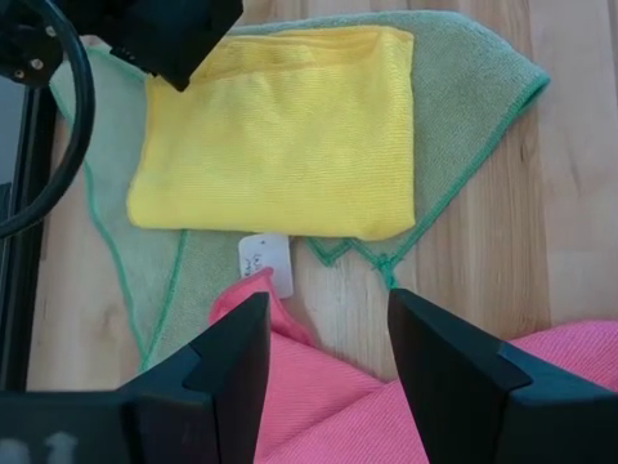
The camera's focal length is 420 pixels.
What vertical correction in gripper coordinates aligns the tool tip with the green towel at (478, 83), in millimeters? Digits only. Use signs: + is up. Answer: 57
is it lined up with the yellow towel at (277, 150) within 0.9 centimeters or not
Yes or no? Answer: no
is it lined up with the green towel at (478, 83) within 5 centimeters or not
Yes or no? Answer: no
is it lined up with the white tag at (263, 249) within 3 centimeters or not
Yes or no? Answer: no
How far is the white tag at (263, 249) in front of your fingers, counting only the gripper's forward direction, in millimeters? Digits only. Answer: 177
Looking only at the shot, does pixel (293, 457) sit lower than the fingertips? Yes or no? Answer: yes
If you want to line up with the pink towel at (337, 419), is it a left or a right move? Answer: right
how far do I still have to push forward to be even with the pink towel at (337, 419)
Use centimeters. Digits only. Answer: 11.7
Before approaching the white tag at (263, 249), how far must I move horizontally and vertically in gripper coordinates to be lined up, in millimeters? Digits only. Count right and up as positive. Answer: (-28, -53)
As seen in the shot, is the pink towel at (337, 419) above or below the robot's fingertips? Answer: below
